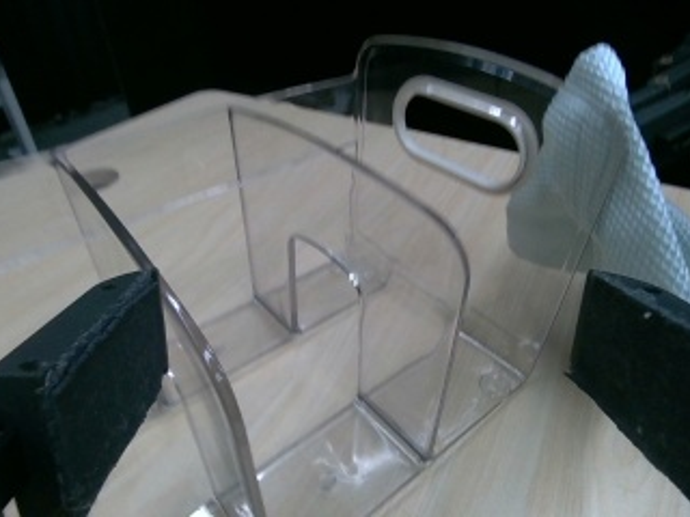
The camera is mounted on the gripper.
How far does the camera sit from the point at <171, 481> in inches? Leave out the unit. 8.0
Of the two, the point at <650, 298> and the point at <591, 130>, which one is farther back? point at <591, 130>
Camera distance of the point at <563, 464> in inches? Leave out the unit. 8.4
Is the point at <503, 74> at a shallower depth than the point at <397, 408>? Yes
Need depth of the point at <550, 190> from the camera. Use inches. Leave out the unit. 8.2
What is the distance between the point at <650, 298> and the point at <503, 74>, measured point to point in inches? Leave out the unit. 6.2
